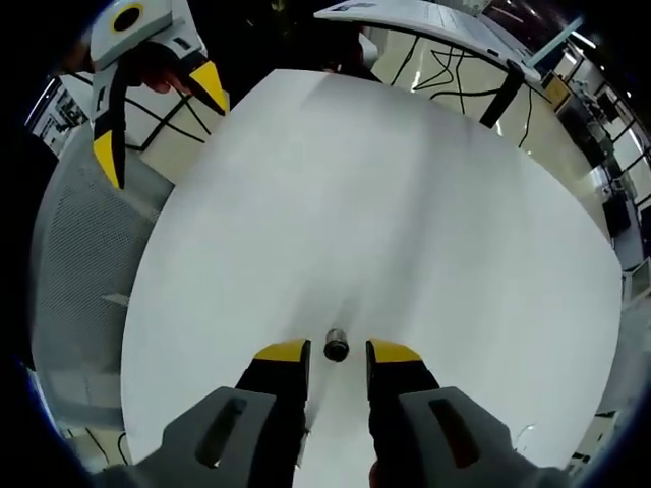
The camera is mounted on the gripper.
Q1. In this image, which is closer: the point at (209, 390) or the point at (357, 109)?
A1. The point at (209, 390)

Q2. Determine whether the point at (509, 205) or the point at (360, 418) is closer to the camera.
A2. The point at (360, 418)

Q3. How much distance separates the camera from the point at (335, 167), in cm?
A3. 21.8 cm

